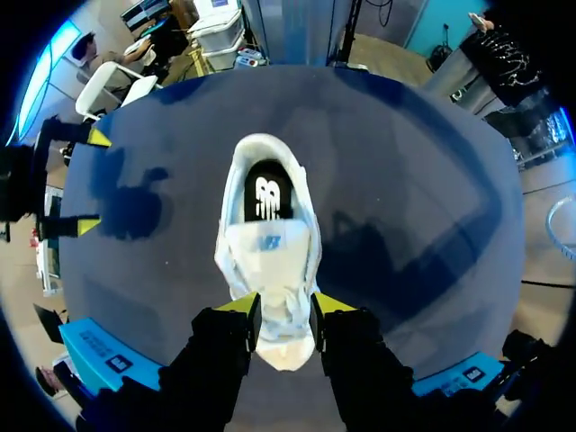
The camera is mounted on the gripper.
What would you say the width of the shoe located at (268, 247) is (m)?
0.100
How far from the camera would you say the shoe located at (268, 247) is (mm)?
170
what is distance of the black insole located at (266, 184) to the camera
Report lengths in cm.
21.8
